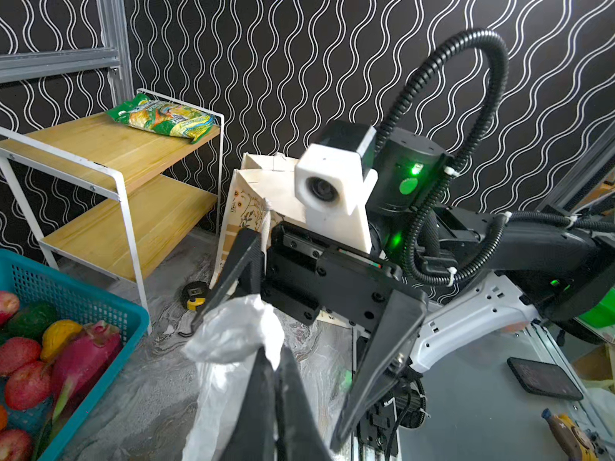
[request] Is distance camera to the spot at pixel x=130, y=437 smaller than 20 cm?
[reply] no
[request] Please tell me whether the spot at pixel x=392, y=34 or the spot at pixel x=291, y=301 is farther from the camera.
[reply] the spot at pixel x=392, y=34
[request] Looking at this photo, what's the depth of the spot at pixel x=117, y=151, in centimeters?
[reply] 36.1 cm
